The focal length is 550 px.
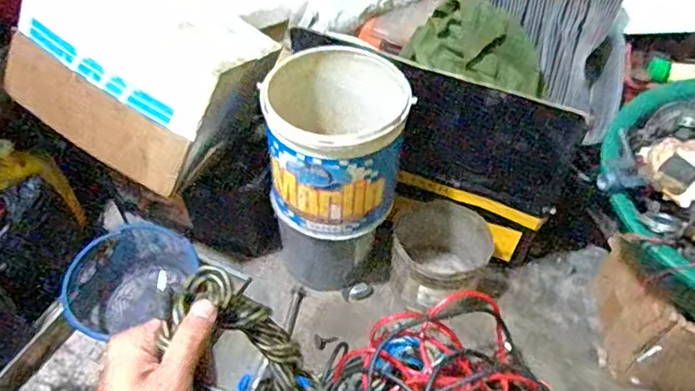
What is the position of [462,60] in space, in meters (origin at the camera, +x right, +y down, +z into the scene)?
(0.164, -0.193, 0.808)

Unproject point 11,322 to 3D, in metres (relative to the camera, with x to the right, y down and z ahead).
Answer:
(-0.492, 0.187, 0.784)

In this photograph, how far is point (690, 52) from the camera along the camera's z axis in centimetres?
81.8

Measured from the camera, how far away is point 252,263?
0.923 m

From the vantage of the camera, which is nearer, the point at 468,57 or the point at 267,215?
the point at 468,57

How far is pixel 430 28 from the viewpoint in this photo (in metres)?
0.820

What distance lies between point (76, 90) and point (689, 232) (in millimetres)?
723

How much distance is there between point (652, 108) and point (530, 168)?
0.173 meters

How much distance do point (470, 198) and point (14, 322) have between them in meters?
0.702

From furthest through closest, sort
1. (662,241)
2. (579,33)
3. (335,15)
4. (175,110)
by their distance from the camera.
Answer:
(335,15)
(579,33)
(175,110)
(662,241)

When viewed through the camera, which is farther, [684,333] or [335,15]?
[335,15]

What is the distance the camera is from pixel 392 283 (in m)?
0.907

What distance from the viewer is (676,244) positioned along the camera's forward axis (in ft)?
1.960

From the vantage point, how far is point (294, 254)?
0.871m

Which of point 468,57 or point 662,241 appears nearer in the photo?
point 662,241

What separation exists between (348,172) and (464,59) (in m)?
0.274

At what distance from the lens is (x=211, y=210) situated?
34.05 inches

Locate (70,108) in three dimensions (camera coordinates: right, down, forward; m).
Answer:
(-0.357, -0.111, 0.701)

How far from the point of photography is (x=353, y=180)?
682mm

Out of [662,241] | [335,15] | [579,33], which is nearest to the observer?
[662,241]

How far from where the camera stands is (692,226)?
0.582 meters

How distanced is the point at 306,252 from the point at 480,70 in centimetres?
37.4

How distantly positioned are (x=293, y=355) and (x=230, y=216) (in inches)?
20.48
